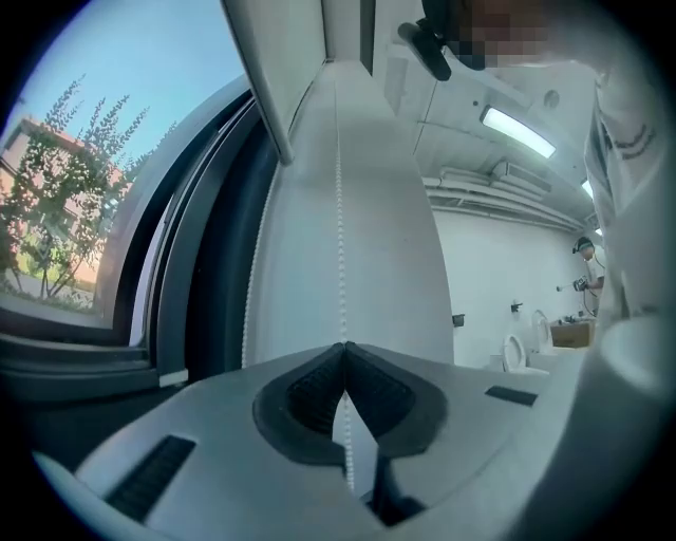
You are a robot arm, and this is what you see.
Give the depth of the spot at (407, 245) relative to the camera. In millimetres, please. 172 millimetres.
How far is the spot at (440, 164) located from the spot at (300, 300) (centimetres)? 233.2 centimetres.
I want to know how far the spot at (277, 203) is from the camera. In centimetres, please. 20.0 centimetres.
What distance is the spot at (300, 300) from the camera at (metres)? 0.162 metres.
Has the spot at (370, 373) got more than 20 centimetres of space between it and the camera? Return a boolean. False
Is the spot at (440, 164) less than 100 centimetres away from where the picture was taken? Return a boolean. False
